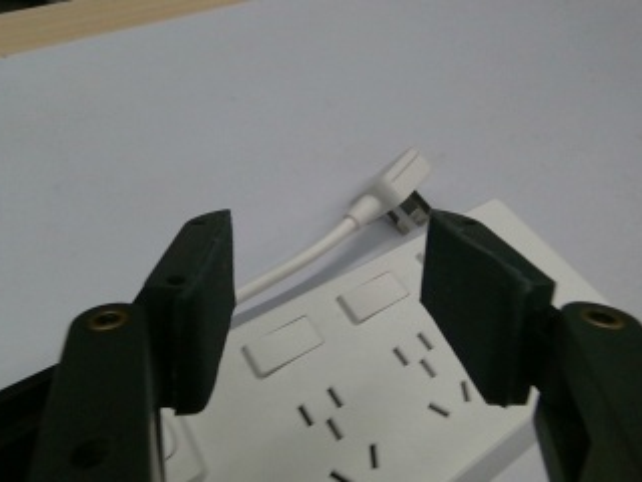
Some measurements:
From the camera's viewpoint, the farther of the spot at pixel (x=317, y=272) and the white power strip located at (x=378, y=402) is the spot at pixel (x=317, y=272).
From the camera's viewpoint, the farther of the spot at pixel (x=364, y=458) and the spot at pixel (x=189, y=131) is the spot at pixel (x=189, y=131).
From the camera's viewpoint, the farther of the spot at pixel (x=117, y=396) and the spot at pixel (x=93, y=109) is the spot at pixel (x=93, y=109).
